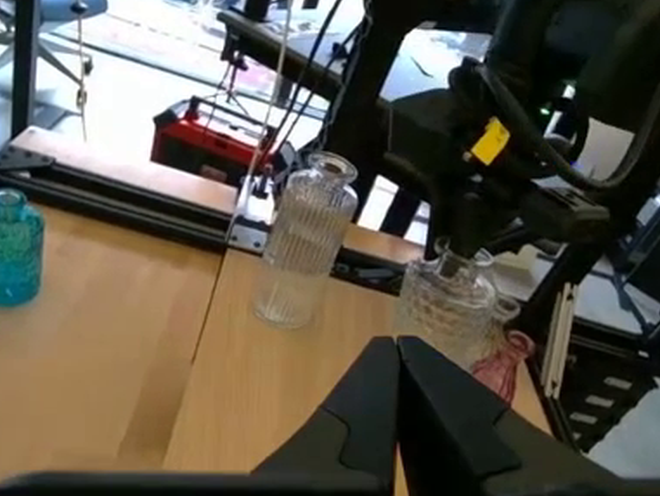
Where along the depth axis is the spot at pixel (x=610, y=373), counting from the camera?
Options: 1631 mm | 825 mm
825 mm
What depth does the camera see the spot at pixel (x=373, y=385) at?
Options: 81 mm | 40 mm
81 mm
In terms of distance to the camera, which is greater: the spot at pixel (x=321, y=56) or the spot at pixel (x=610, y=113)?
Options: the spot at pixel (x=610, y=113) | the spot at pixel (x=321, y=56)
the spot at pixel (x=321, y=56)
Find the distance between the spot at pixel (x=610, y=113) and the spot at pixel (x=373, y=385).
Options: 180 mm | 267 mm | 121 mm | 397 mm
267 mm
